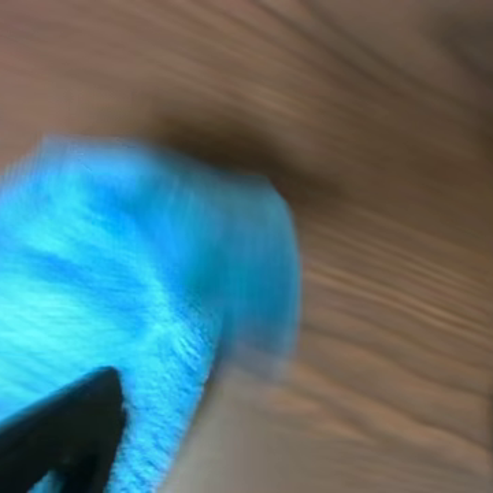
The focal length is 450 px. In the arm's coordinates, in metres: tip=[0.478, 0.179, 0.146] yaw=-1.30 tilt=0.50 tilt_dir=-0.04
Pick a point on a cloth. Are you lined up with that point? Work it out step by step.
Cloth: pixel (111, 260)
Where the gripper would land: (261, 322)
Offset right in the picture ≈ -0.077 m
Offset up in the picture ≈ 0.033 m
Picture right, in the arm's axes = (cos(yaw), sin(yaw)) = (cos(-1.30), sin(-1.30)) = (0.267, -0.964)
Picture up, in the arm's axes = (-sin(yaw), cos(yaw)) = (0.964, 0.267)
Move = offset right · picture right + offset up · picture up = -0.077 · (0.267, -0.964) + 0.033 · (0.964, 0.267) = (0.011, 0.083) m
New position = tip + move = (0.478, 0.179) + (0.011, 0.083) = (0.489, 0.262) m
Length of the move = √(0.011² + 0.083²) = 0.084 m
Lined up (within 0.02 m)? 0.084 ≥ 0.02, so no
